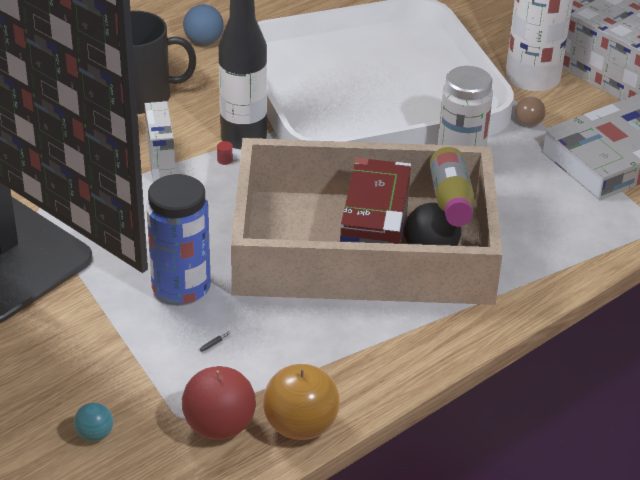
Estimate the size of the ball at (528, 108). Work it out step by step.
True span ≈ 3.8 cm
Opposite edges: (520, 100), (540, 121)
Span in the image = √((540 − 520)² + (121 − 100)²) = 29 px
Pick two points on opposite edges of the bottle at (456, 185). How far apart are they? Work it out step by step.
True span ≈ 4.1 cm
Opposite edges: (435, 190), (470, 182)
Span in the image = √((470 − 435)² + (190 − 182)²) = 36 px
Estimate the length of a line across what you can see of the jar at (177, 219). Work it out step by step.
True span ≈ 14.8 cm
Opposite edges: (176, 174), (180, 303)
Span in the image = √((180 − 176)² + (303 − 174)²) = 129 px
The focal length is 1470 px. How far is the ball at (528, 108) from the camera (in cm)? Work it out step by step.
Distance = focal length × true span / span in the image = 1470 × 3.8 / 29 = 192.6 cm
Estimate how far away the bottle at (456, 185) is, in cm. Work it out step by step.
Distance = focal length × true span / span in the image = 1470 × 4.1 / 36 = 167.4 cm
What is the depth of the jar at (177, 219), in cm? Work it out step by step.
Distance = focal length × true span / span in the image = 1470 × 14.8 / 129 = 168.7 cm
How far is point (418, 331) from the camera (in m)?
1.637
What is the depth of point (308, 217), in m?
1.780
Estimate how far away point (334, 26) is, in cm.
209.7
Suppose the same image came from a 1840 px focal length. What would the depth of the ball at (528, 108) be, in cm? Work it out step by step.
Distance = focal length × true span / span in the image = 1840 × 3.8 / 29 = 241.1 cm
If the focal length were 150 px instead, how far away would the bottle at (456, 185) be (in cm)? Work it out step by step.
Distance = focal length × true span / span in the image = 150 × 4.1 / 36 = 17.1 cm
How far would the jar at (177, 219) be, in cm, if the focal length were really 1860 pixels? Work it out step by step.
Distance = focal length × true span / span in the image = 1860 × 14.8 / 129 = 213.4 cm
